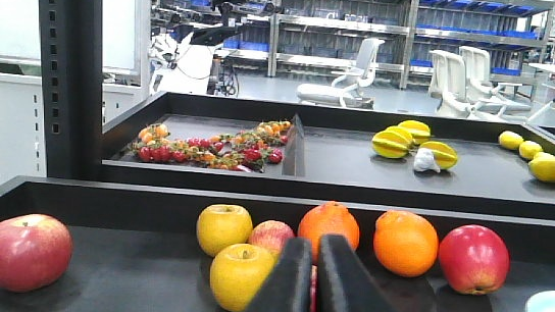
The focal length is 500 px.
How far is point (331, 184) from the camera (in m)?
0.88
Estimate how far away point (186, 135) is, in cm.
131.1
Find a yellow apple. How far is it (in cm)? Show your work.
Pixel: (225, 225)
Edge pixels: (197, 237), (248, 214)
Span in pixels = √((248 − 197)² + (237 − 214)²) = 56 px
Physical span ≈ 7.7 cm
Depth = focal length × physical span ÷ span in pixels = 500 × 7.7 ÷ 56 = 68.8 cm
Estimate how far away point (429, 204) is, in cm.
89.5
